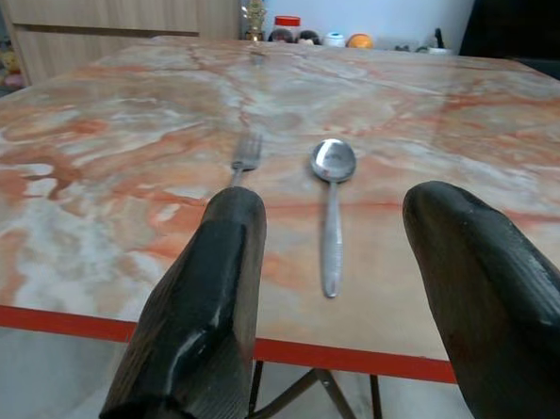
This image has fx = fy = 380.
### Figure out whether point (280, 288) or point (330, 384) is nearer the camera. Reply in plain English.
For point (330, 384) versus point (280, 288), closer to the camera is point (280, 288).

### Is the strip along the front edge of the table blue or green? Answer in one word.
Red

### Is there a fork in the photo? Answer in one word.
Yes

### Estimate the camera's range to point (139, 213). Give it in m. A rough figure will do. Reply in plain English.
The distance between the lens and point (139, 213) is 0.28 meters.

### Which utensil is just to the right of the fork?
A metal spoon

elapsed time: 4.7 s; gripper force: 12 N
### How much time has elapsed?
The elapsed time is 4.7 s.

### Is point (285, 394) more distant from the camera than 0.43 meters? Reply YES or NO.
YES

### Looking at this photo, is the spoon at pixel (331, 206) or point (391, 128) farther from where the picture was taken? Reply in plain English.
Seen from the camera, of the spoon at pixel (331, 206) and point (391, 128) the further one is point (391, 128).

